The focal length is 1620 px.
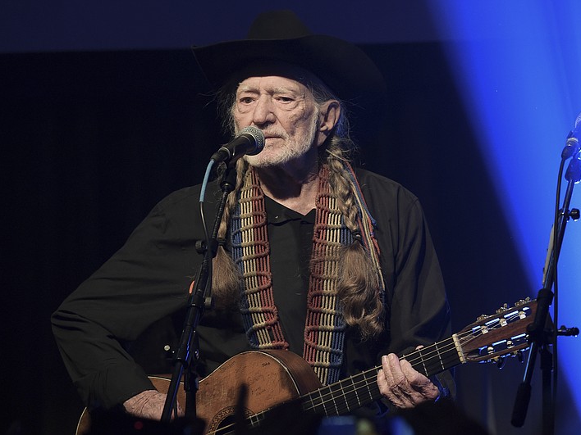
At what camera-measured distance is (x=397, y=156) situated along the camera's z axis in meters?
9.57

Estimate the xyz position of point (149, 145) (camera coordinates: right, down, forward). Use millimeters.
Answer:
(-858, -440, 9896)

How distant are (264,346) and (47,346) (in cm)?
291

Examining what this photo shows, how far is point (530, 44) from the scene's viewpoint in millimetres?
8532

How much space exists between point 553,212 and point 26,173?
11.0ft

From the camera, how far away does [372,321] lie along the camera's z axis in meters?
7.22

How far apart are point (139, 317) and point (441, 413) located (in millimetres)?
3729

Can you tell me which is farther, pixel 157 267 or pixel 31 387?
pixel 31 387

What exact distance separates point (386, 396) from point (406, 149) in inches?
124

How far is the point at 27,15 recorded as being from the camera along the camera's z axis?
374 inches

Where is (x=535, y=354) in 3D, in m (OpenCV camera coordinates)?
(0.82, 0.46, 5.45)

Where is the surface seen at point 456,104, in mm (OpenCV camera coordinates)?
(936, -638, 9127)

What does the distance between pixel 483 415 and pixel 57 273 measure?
2.72m

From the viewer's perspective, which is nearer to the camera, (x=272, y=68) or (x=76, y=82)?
(x=272, y=68)

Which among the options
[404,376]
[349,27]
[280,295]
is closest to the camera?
[404,376]

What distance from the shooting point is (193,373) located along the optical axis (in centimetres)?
572

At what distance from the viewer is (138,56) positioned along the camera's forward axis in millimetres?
9498

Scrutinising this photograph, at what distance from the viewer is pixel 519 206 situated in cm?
869

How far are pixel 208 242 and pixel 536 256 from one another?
3.38 metres

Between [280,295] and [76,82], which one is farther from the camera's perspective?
[76,82]

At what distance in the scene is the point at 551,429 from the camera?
519cm

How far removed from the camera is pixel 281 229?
26.1ft

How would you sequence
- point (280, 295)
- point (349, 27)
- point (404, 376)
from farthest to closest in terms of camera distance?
point (349, 27) → point (280, 295) → point (404, 376)
